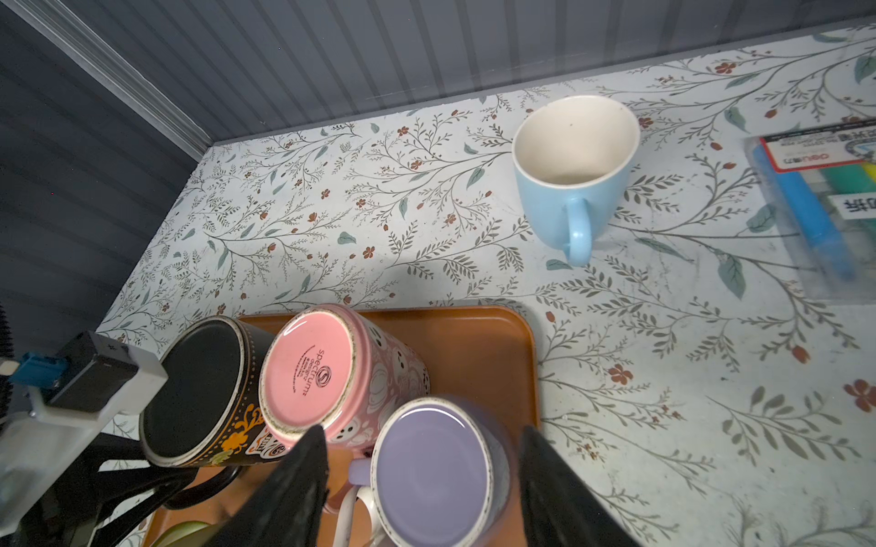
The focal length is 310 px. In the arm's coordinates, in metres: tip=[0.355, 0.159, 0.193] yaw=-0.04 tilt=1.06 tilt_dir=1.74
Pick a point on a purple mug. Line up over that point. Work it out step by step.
Purple mug: pixel (433, 481)
Spot straight below the gripper: (477, 452)
Error right in the image ≈ -0.026 m
Error up in the image ≈ -0.013 m
Image right, in the arm's axes = (cos(yaw), sin(yaw)) = (cos(-0.04), sin(-0.04)) = (0.999, -0.040)
Image up, in the arm's axes = (-sin(yaw), cos(yaw)) = (0.040, 0.999)
Move = error right * image right + error up * image up = -0.026 * (0.999, -0.040) + (-0.013) * (0.040, 0.999) = (-0.026, -0.012) m
New position = tip + move = (0.355, 0.159) + (-0.026, -0.012) = (0.329, 0.147) m
Distance to move = sqrt((-0.026)^2 + (-0.012)^2) = 0.029 m
Lined up already (within 0.02 m)? 0.029 >= 0.02, so no
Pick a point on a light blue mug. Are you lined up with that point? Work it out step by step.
Light blue mug: pixel (576, 139)
Spot straight below the gripper: (477, 452)
Error right in the image ≈ 0.104 m
Error up in the image ≈ 0.212 m
Image right, in the arm's axes = (cos(yaw), sin(yaw)) = (cos(-0.04), sin(-0.04)) = (0.999, -0.040)
Image up, in the arm's axes = (-sin(yaw), cos(yaw)) = (0.040, 0.999)
Move = error right * image right + error up * image up = 0.104 * (0.999, -0.040) + 0.212 * (0.040, 0.999) = (0.112, 0.208) m
New position = tip + move = (0.355, 0.159) + (0.112, 0.208) = (0.467, 0.367) m
Distance to move = sqrt(0.112^2 + 0.208^2) = 0.236 m
Lined up (within 0.02 m)? 0.236 >= 0.02, so no
